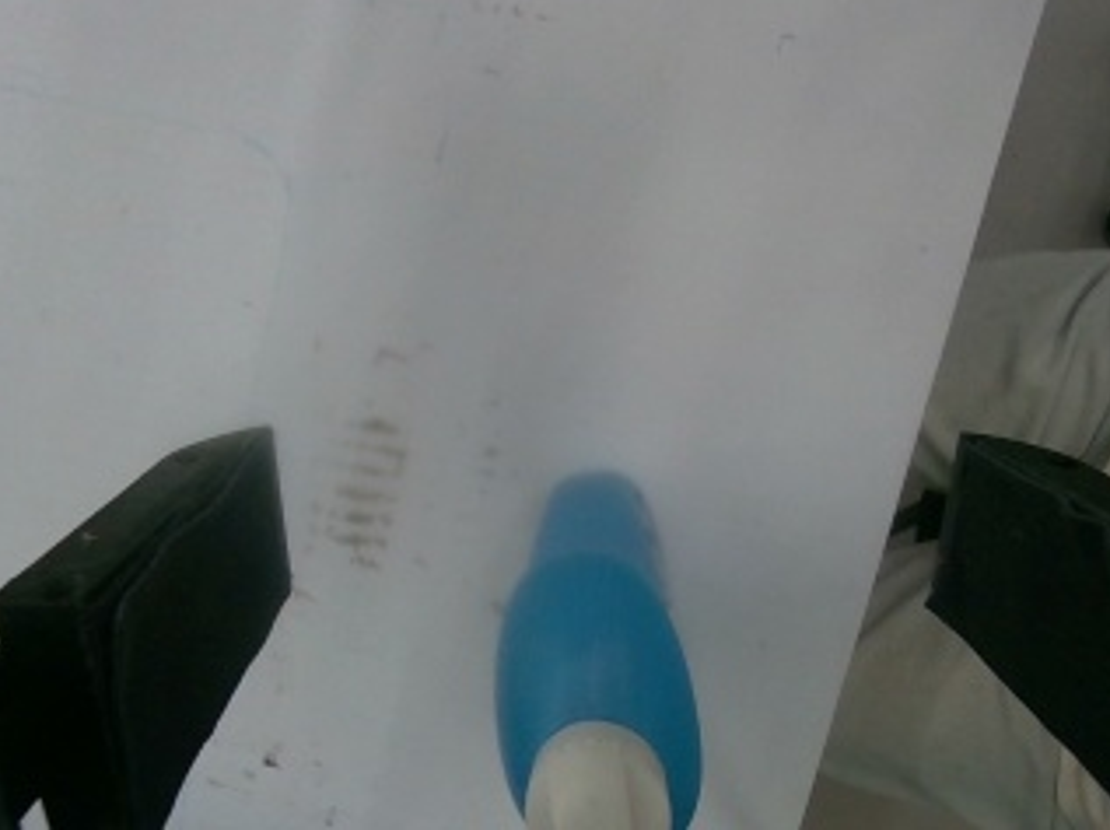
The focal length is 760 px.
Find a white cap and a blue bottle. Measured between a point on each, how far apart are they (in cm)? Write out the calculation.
White cap: at (597, 786), depth: about 16.6 cm
Blue bottle: at (597, 705), depth: about 18.4 cm
Offset in the image plane: about 1.1 cm
Depth offset = 18.4 - 16.6 = 1.8 cm
Straight-line distance = sqrt(offset in the image plane^2 + depth offset^2) = sqrt(1.1^2 + 1.8^2) = 2.1 cm
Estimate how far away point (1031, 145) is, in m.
0.943
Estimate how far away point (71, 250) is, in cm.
36.2
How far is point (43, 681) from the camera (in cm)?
6.1
